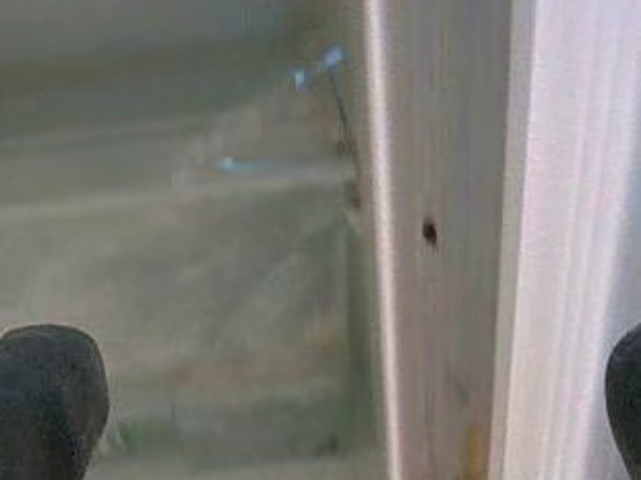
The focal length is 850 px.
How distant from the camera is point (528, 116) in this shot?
274 mm

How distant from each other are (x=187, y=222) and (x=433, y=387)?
17.1 cm

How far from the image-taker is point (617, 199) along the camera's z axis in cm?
22.8

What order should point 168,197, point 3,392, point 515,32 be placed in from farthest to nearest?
point 168,197, point 515,32, point 3,392

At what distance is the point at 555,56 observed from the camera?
24.8cm

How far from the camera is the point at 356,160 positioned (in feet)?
1.473

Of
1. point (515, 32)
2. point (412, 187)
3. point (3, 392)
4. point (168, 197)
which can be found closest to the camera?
point (3, 392)

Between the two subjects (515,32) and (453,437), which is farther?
(453,437)

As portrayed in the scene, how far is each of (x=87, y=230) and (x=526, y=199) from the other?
273 mm

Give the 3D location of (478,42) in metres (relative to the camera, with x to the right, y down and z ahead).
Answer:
(0.055, -0.068, 0.298)

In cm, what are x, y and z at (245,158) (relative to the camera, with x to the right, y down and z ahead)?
(-4.1, -4.3, 45.8)

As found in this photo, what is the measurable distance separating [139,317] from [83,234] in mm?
65

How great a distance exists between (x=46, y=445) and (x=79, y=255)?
414mm

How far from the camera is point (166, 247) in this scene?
1.577ft

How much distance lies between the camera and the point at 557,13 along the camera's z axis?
0.243 m

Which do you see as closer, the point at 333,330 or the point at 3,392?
the point at 3,392

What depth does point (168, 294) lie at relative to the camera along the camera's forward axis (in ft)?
1.637

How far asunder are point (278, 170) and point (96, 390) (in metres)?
0.363

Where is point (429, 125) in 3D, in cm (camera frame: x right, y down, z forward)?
(4.2, -4.4, 33.0)

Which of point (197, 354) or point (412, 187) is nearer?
point (412, 187)

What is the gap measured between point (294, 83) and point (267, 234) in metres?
0.085

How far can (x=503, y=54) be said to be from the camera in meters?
0.291

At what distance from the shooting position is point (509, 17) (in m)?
0.281
